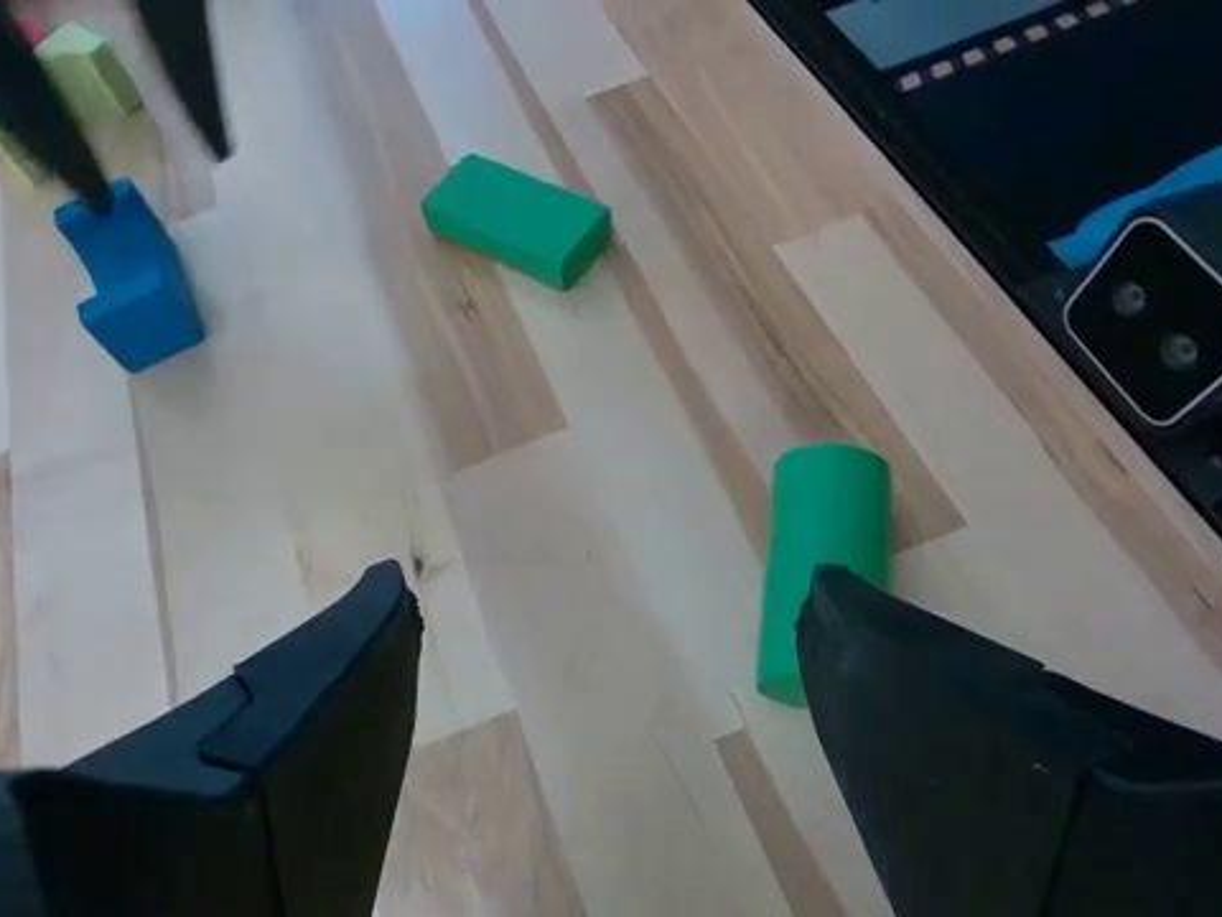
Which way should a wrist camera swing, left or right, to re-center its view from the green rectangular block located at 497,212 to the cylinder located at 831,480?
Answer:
right
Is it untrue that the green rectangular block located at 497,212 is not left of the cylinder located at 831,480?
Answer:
yes
